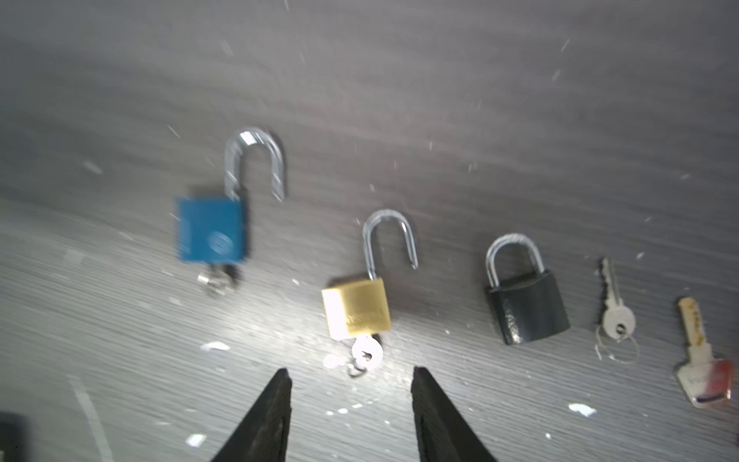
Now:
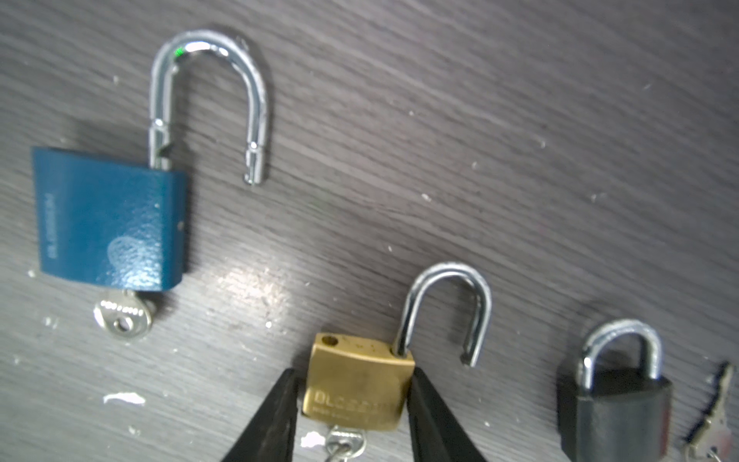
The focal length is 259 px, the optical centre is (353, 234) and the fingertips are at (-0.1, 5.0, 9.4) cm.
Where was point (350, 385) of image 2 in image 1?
[346, 305]
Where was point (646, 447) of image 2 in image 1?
[551, 321]
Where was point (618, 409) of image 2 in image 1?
[518, 293]
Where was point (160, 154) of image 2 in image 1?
[231, 189]
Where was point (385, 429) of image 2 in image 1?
[382, 329]
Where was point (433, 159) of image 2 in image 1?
[372, 167]
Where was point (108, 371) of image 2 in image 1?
[207, 329]
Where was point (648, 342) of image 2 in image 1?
[528, 247]
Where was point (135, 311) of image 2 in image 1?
[221, 281]
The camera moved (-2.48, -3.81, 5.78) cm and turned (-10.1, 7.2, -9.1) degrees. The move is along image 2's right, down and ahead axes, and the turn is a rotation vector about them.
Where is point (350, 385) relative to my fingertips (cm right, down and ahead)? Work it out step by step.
Same point in image 1: (346, 305)
Lens distortion: small
Corrected for the turn = (346, 305) rotated by (10.1, -7.2, 9.1) degrees = (307, 254)
Shift in y = 254 - 385 = -131 px
Pixels from centre = 254 - 234 = 20 px
Depth = (focal length * move down - pixels from centre * move ahead) / shift = (259 * (-3.81) - 20 * 5.78) / (-131) = (-986.79 - 115.6) / (-131) = -1102.39 / (-131) = 8.4 cm
Right of the camera ~ -0.1 cm
Down from the camera ~ 4.6 cm
From the fingertips = (right, down, depth) - fingertips = (-0.1, 4.6, 8.4) - (-0.1, 5.0, 9.4) = (0.0, -0.4, -1.0) cm
Between the fingers? yes
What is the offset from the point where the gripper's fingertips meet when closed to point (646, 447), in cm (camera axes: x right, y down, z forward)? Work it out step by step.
Same point in image 1: (551, 321)
Lens distortion: small
Corrected for the turn = (551, 321) rotated by (10.1, -7.2, 9.1) degrees = (486, 292)
Shift in x = 486 - 646 = -160 px
Pixels from centre = 486 - 353 = 133 px
Depth = (focal length * move right - pixels from centre * move ahead) / shift = (259 * (-2.48) - 133 * 5.78) / (-160) = (-642.32 - 768.74) / (-160) = -1411.06 / (-160) = 8.8 cm
Right of the camera ~ 10.0 cm
Down from the camera ~ 6.8 cm
From the fingertips = (right, down, depth) - fingertips = (10.0, 6.8, 8.8) - (-0.1, 5.0, 9.4) = (10.1, 1.8, -0.6) cm
Between the fingers? no
